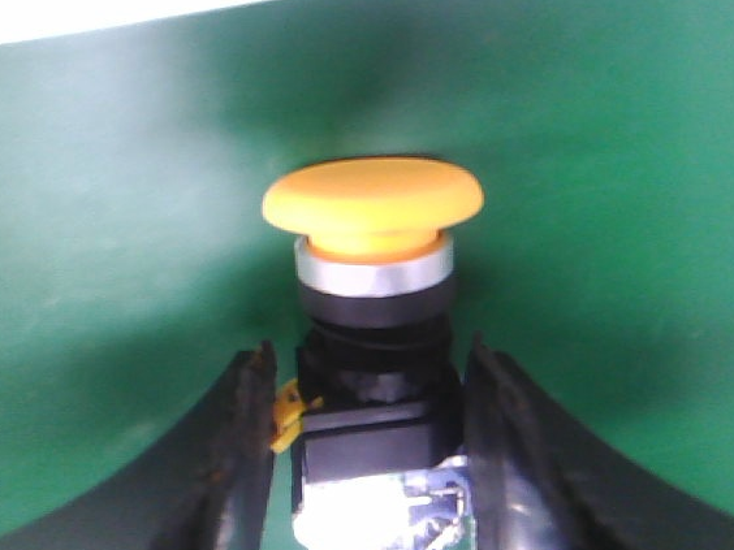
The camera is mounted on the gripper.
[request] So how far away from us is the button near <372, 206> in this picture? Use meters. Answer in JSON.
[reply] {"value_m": 0.111}
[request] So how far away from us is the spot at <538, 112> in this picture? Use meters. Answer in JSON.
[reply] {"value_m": 0.135}
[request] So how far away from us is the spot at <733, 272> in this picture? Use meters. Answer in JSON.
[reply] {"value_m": 0.150}
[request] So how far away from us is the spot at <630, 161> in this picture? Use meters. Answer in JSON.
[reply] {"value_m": 0.140}
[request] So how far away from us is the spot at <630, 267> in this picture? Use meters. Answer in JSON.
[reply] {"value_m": 0.148}
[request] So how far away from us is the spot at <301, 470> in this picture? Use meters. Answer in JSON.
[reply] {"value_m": 0.125}
